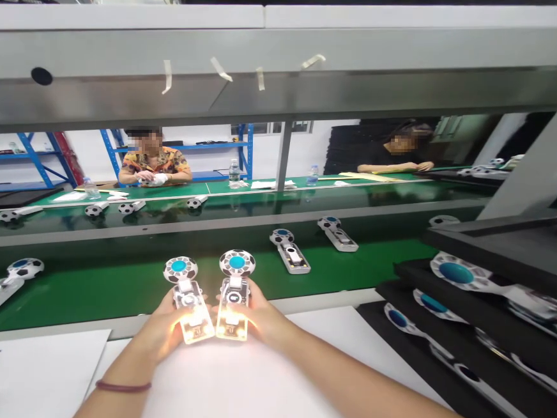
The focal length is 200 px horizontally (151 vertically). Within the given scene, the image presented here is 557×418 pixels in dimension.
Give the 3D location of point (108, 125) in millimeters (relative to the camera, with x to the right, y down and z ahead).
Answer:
(-1081, -735, 1047)

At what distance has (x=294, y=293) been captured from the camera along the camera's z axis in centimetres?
45.1

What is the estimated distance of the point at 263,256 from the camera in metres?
0.59

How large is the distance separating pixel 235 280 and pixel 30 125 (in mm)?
2241

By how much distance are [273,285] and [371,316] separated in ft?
0.56

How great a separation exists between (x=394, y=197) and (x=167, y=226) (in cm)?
221.3

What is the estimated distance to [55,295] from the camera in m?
0.34

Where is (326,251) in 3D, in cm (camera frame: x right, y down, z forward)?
(12.1, 15.4, 62.0)

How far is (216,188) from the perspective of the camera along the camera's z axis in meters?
1.24

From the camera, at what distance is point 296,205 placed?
1452 mm

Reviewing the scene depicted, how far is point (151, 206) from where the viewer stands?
3.280ft

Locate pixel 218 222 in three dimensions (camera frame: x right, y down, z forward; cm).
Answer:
(-22.6, 7.2, 74.5)

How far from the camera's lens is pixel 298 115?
1034 millimetres

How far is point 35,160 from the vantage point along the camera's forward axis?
2.04 metres

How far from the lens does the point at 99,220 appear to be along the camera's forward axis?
0.70 metres
